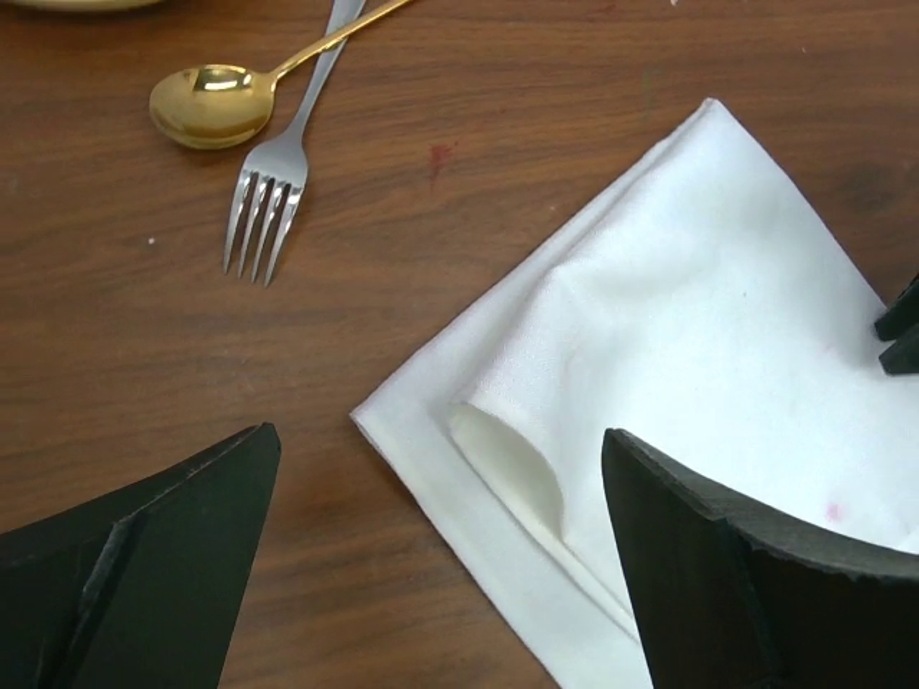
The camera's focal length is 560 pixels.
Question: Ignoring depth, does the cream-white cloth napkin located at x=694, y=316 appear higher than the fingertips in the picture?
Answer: Yes.

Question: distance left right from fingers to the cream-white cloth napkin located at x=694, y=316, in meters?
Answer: Approximately 0.13 m right.

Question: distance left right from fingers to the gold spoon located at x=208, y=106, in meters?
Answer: Approximately 0.10 m left.

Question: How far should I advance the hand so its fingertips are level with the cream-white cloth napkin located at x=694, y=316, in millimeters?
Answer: 126 mm along the approach axis.

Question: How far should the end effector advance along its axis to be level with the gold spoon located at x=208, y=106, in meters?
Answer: I'd say 0.15 m.

